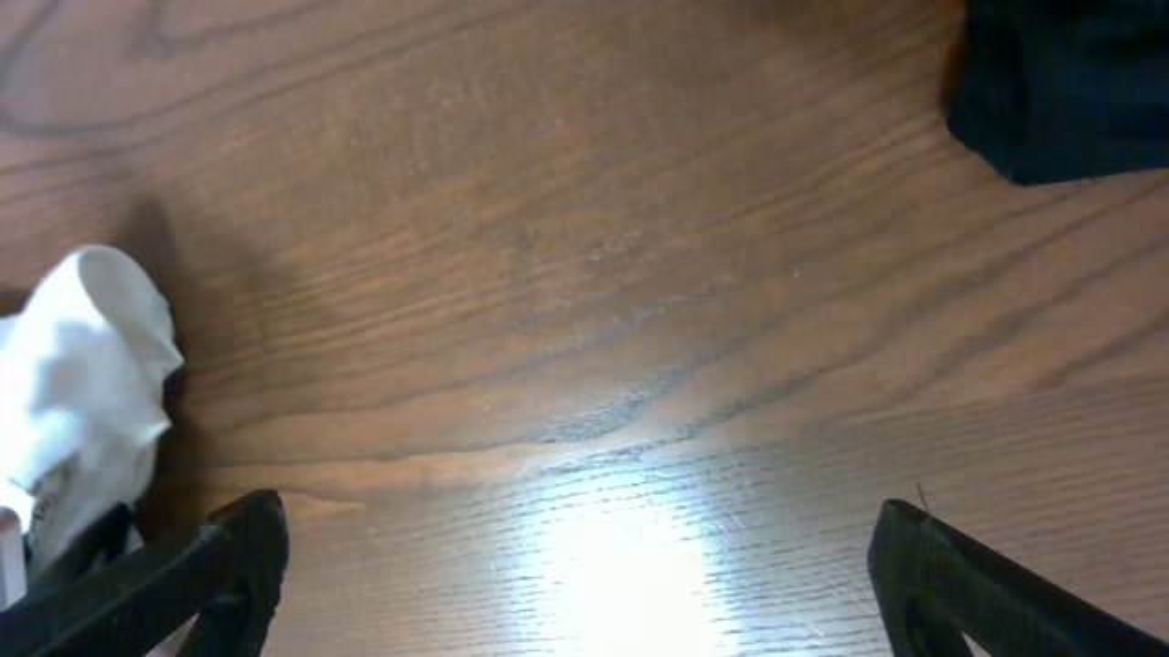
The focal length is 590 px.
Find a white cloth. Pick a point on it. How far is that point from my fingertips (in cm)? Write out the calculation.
Where the fingertips would meet: at (577, 543), depth ≈ 9.5 cm
White cloth: at (92, 356), depth ≈ 26.4 cm
Ahead = object depth - fingertip depth = 26.4 - 9.5 = 16.9 cm
Right of the fingertips ≈ -21.9 cm
Down from the fingertips ≈ -2.1 cm
Distance = √(ahead² + right² + down²) = √(16.9² + (-21.9)² + (-2.1)²) = 27.7 cm
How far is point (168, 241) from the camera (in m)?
0.297
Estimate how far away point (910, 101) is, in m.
0.207
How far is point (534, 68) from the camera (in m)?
0.239
